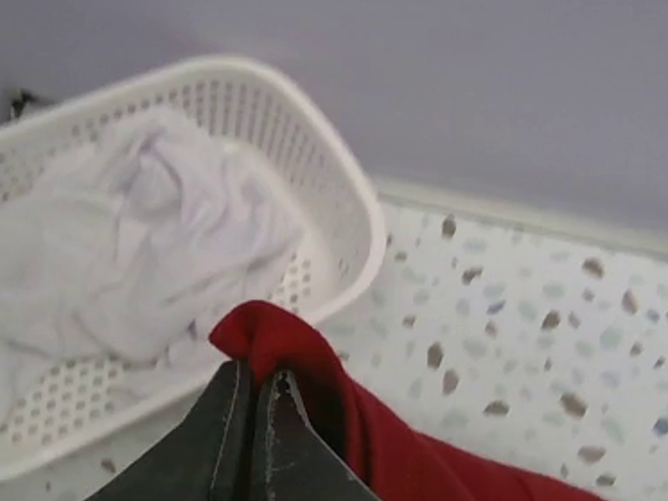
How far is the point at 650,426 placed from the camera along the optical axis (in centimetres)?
55.0

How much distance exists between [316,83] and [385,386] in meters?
0.24

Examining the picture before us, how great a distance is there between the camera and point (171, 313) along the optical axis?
48.6cm

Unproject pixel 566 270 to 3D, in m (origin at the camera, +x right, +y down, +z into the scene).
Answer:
(0.197, 0.017, 0.606)

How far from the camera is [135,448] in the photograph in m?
0.49

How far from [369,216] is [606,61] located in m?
0.20

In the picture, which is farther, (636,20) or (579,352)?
(579,352)

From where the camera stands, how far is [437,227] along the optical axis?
60.9cm

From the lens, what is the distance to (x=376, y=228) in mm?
497

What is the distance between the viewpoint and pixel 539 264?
605 millimetres

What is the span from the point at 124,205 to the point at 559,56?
1.099ft

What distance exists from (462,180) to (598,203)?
122mm

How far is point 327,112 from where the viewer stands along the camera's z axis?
1.933ft

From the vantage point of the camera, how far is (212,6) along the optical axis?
1.678ft

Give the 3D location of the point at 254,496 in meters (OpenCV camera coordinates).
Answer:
(-0.010, 0.029, 0.082)

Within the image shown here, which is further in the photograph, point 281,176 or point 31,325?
point 281,176

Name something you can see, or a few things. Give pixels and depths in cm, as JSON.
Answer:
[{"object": "white lattice basket", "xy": [347, 210], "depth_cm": 53.1}, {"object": "shirt", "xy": [284, 347], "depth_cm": 13.8}]

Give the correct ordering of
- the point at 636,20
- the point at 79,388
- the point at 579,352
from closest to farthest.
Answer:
the point at 636,20, the point at 79,388, the point at 579,352
